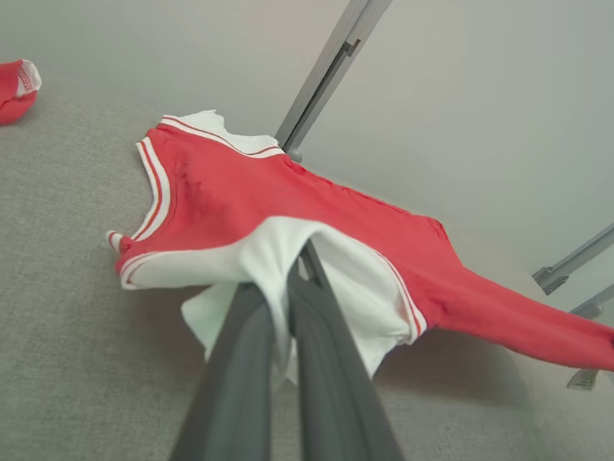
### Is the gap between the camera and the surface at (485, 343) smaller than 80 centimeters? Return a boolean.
true

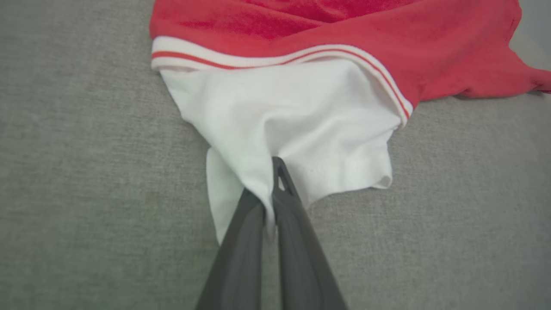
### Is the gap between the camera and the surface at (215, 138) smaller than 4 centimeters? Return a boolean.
false

